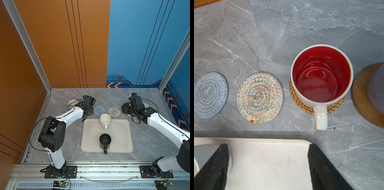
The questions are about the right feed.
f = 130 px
The axial distance from the jaws to the grey-blue coaster located at (209, 95) is 206 mm.
Measured from the fingertips, the red-inside cup located at (321, 77) is 201 mm away.
The distance separating the woven white coaster located at (260, 97) from the fingertips is 190 mm.
Horizontally, the wooden disc located at (363, 93) is offset from the gripper to the right.
Centering the tool tip on the grey-blue coaster located at (209, 95) calls for a sideways translation of 146 mm to the left.
The approach-axis offset between the TCP and the wooden disc located at (363, 93) is 129 mm.
